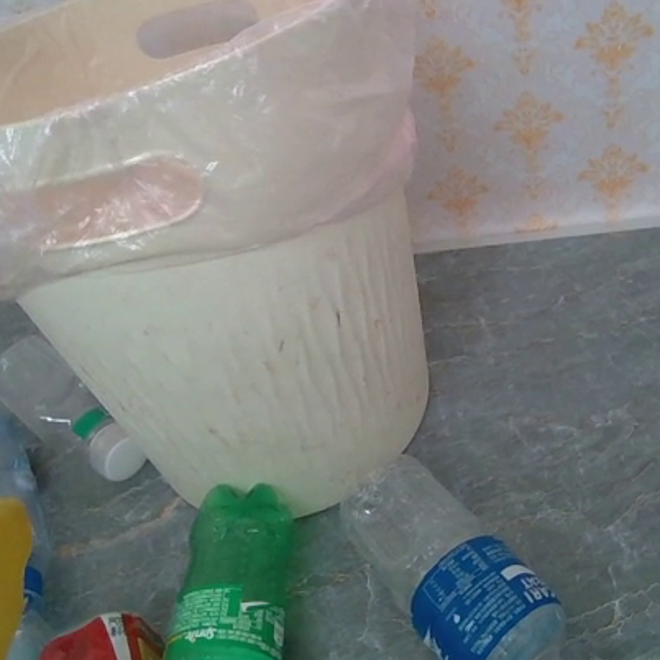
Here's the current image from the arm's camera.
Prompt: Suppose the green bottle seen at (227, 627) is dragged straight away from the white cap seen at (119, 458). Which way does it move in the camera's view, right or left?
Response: Right.

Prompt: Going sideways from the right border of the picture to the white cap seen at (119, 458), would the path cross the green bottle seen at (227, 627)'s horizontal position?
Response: Yes.

